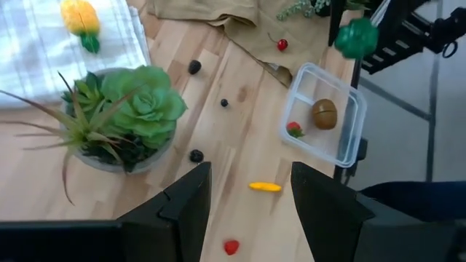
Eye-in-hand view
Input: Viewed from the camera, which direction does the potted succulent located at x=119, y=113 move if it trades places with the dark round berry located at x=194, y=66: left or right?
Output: right
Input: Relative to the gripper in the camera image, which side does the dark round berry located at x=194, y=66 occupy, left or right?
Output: left
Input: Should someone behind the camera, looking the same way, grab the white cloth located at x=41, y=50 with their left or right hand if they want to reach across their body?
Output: right
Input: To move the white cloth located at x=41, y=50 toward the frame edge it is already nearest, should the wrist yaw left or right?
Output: right
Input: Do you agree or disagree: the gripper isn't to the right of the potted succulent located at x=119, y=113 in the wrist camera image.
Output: disagree
